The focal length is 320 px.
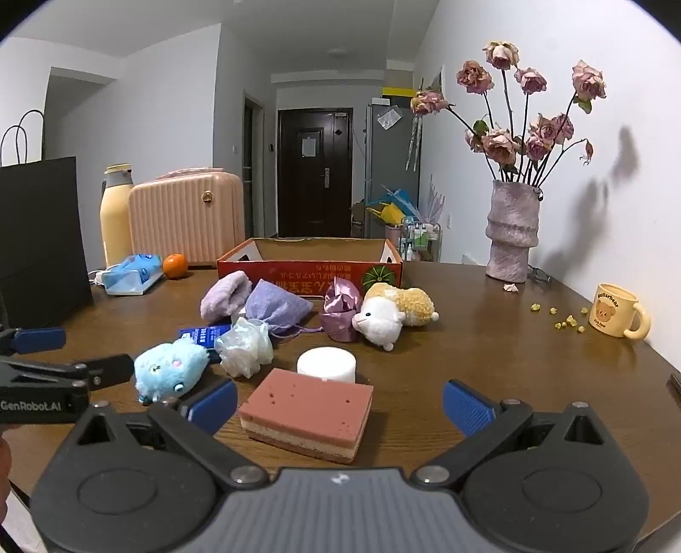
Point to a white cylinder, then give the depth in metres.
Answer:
(326, 365), 0.314 metres

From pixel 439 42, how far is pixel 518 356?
2584mm

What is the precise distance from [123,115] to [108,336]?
3493 millimetres

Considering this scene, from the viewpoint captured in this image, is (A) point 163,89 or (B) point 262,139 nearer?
(A) point 163,89

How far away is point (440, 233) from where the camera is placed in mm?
2183

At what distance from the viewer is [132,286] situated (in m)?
0.565

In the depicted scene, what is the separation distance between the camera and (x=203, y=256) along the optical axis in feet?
2.391

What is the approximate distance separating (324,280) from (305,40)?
12.433 ft

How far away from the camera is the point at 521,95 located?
2.763 ft

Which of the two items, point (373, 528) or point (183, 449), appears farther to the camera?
point (183, 449)

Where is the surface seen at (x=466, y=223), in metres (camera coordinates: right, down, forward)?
(0.702, -0.471, 1.642)

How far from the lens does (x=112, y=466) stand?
4.7 cm

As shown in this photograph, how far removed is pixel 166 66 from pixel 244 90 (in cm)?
106.3

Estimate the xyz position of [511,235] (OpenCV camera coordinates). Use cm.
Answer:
(39.4, -16.6, 64.4)

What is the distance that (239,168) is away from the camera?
3.308 m

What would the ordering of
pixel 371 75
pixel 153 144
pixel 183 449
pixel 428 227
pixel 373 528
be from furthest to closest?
pixel 371 75 > pixel 153 144 > pixel 428 227 > pixel 183 449 > pixel 373 528

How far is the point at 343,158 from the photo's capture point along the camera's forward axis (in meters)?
4.593

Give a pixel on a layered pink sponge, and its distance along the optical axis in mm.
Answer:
[307, 409], 250 mm

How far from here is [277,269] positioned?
1.759ft
